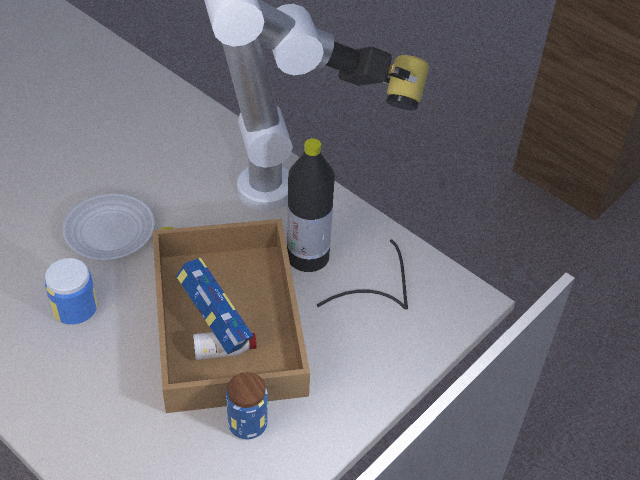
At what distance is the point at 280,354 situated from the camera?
6.002ft

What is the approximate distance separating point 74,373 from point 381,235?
2.258ft

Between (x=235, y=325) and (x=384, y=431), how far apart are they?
1.081ft

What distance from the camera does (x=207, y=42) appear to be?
153.60 inches

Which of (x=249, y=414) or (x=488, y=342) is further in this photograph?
(x=488, y=342)

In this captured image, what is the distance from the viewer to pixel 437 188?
11.114 feet

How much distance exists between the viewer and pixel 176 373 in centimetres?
179.2

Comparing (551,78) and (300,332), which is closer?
(300,332)

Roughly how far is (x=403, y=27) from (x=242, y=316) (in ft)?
7.942

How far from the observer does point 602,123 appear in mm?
3059

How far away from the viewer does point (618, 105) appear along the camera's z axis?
9.769 feet

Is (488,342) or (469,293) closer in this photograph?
(469,293)

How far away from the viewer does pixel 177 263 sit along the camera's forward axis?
1.971m

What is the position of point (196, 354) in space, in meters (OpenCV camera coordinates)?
(-0.227, 0.211, 1.782)

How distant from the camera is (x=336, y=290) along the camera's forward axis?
194.3 cm

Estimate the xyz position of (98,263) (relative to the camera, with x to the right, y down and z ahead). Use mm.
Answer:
(-450, 48, 1967)

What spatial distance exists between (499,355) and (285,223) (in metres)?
0.589
